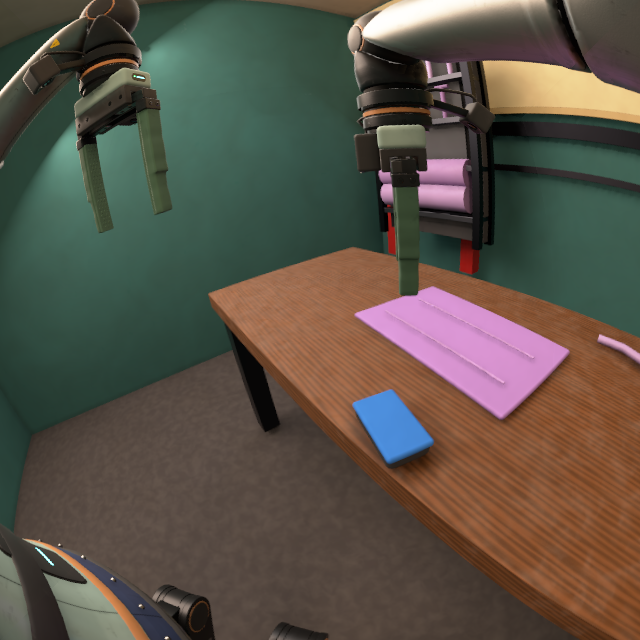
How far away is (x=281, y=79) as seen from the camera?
5.356ft

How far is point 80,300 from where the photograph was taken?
1435 millimetres

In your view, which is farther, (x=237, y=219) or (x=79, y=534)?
(x=237, y=219)

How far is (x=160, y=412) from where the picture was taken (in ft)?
5.26

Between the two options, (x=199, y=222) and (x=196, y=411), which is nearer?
(x=196, y=411)

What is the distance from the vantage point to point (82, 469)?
3.830 feet

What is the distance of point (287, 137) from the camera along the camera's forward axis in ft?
6.04

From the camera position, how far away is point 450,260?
6.921ft

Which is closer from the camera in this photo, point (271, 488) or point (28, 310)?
point (271, 488)

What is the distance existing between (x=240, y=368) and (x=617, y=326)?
209.3cm

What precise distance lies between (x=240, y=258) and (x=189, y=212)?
0.48m

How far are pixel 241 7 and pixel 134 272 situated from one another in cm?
204.6

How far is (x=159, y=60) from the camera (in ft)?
3.80

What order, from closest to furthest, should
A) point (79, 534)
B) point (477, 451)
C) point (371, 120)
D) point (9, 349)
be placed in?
point (371, 120), point (477, 451), point (79, 534), point (9, 349)

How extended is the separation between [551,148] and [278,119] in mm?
1772

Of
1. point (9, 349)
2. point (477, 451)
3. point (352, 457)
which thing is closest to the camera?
point (477, 451)

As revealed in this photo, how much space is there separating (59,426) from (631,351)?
2897mm

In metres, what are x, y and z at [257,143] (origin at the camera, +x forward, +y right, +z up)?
(1.746, -0.423, 1.194)

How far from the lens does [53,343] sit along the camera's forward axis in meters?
1.38

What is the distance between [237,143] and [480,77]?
1.52m

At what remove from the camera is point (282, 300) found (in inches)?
38.19

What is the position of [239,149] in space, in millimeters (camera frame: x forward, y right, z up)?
(1698, -531, 1124)

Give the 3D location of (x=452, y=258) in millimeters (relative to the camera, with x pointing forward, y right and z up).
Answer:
(2086, 1008, 468)
